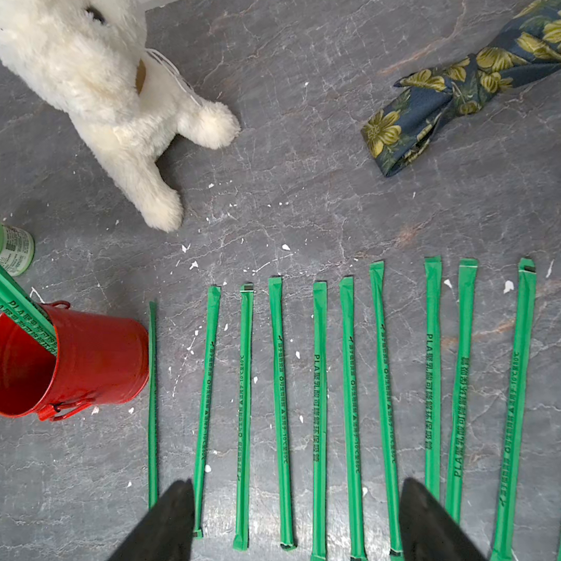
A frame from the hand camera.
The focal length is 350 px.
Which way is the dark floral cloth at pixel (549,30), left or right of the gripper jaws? Right.
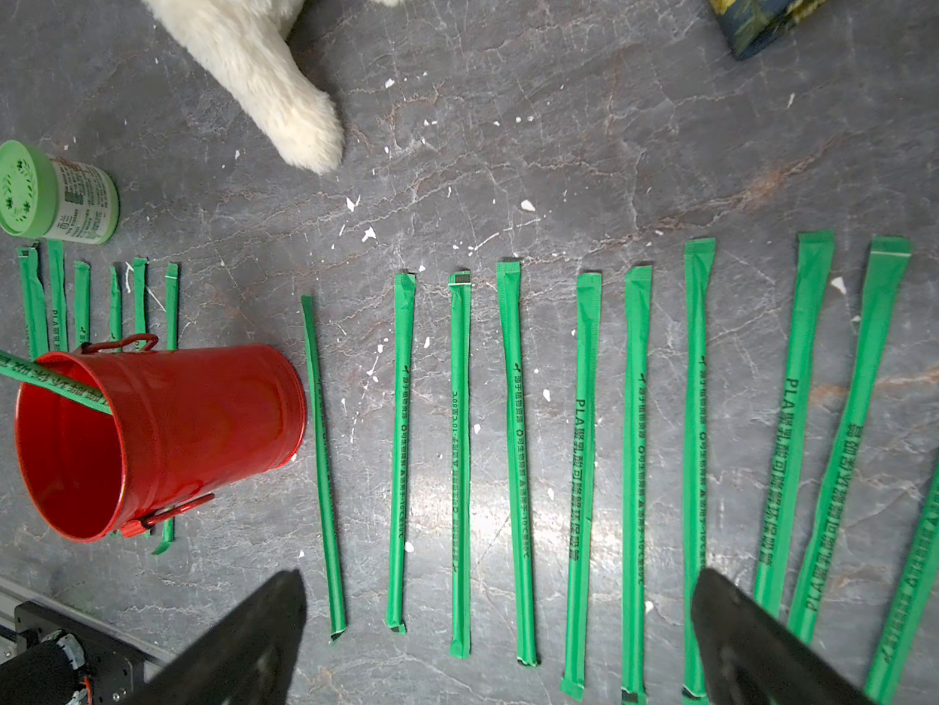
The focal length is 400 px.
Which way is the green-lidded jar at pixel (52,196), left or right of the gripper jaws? Left.
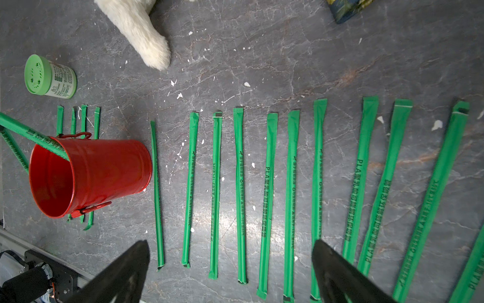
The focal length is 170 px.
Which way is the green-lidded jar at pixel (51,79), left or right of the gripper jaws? Left.
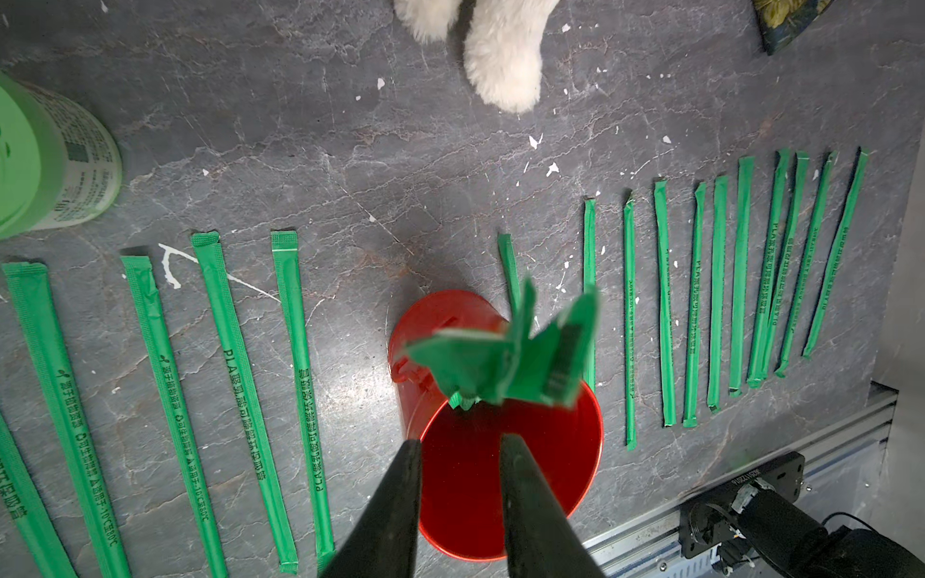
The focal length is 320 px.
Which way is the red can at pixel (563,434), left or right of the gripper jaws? Right.
